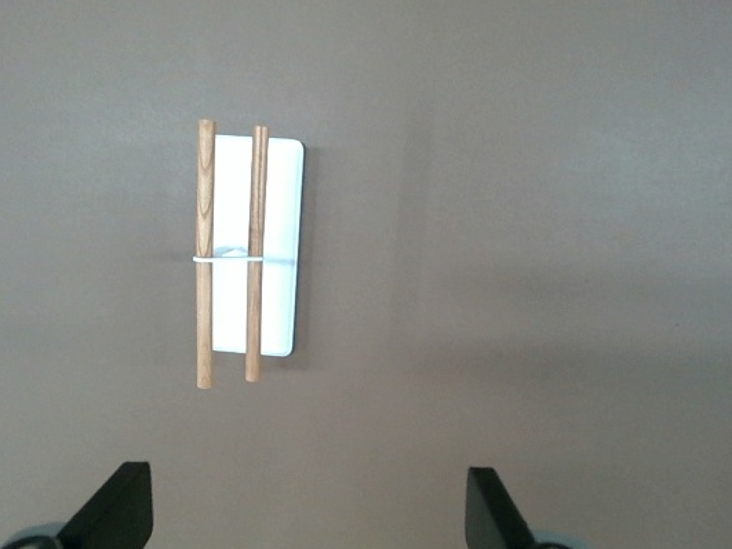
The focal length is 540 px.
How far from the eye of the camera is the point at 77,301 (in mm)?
605

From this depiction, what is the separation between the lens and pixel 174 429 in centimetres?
62.4

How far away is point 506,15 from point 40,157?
1.725 ft

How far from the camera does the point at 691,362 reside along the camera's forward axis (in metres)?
0.60

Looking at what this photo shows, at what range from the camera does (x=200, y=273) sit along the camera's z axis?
0.47 m

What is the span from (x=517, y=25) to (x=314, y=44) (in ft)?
0.69

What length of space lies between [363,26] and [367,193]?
0.17 m

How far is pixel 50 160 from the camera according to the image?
1.919ft

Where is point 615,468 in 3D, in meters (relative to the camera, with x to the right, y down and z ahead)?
(0.289, 0.225, 0.619)

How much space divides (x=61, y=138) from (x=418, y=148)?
1.293 feet

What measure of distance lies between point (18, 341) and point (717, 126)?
81.3 cm

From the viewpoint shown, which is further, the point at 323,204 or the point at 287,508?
the point at 287,508

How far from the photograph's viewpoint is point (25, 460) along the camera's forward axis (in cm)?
63.2

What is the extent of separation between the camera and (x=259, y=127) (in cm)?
47.6

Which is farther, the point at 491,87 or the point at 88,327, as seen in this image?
the point at 88,327

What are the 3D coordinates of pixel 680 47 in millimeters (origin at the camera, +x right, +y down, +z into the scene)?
(319, -230, 562)

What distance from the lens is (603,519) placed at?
627mm

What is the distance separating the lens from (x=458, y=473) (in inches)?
24.58

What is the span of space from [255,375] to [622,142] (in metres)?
0.45

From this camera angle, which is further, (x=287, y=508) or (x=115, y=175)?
(x=287, y=508)

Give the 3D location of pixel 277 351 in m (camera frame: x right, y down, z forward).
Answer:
(-0.101, 0.087, 0.602)
